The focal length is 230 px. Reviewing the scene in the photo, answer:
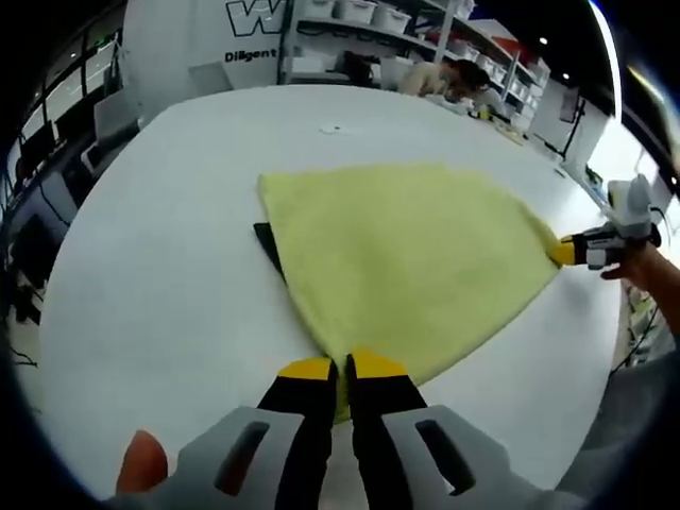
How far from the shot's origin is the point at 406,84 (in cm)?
116.6

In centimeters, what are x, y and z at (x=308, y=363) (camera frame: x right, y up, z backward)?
(-1.7, -5.1, -9.7)

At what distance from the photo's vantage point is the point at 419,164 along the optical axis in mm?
277

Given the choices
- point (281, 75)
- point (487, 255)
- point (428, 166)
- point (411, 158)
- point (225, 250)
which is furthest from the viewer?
point (281, 75)

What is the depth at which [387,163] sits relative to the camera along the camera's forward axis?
0.28 meters

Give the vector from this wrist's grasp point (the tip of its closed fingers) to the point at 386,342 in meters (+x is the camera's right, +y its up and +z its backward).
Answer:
(0.027, -0.002, -0.002)

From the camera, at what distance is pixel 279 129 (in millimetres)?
328

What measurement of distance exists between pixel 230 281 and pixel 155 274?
7.2cm

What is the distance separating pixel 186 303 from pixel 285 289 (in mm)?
74

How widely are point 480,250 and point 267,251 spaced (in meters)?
0.19

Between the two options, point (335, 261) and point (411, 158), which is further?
point (411, 158)

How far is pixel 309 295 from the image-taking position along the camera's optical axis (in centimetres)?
14.0

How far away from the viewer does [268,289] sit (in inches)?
5.73

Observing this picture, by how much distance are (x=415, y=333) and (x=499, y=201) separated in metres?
0.24

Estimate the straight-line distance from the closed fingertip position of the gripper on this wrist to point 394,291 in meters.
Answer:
0.05

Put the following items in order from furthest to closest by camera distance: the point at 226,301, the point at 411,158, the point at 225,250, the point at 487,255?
the point at 411,158 > the point at 487,255 > the point at 225,250 > the point at 226,301

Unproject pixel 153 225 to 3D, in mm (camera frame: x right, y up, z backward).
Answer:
(-192, 29, -164)

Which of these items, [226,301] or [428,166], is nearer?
[226,301]

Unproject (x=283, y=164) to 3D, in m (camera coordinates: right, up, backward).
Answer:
(-0.075, 0.109, -0.250)

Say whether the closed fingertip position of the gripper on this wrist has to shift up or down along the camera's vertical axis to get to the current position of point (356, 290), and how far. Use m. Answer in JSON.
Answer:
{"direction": "up", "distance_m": 0.027}

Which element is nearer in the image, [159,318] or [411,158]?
[159,318]

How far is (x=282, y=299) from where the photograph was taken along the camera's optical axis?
14.3 cm

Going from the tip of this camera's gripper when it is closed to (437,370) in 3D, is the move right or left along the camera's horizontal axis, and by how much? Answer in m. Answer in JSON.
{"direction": "right", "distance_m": 0.060}

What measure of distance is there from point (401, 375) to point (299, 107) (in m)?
0.54

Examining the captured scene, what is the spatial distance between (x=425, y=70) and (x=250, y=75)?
5.605 ft

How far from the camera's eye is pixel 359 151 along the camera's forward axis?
0.30 m

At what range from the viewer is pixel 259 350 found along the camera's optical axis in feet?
0.39
